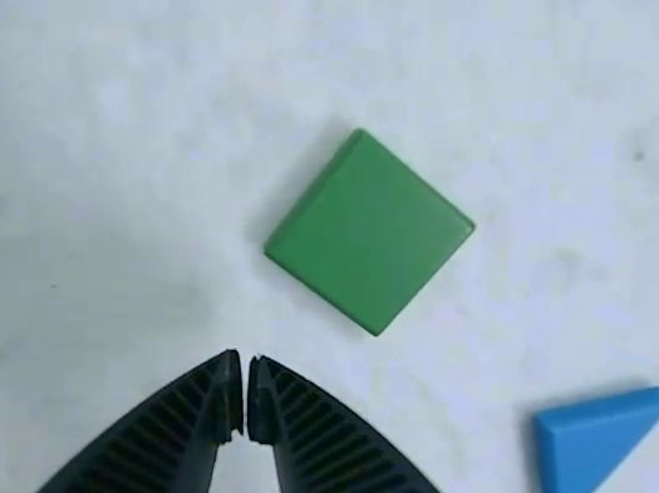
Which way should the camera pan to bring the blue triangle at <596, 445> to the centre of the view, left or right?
Right.
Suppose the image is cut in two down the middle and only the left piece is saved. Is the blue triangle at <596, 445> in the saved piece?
No.
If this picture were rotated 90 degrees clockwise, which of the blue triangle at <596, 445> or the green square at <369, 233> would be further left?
The blue triangle.
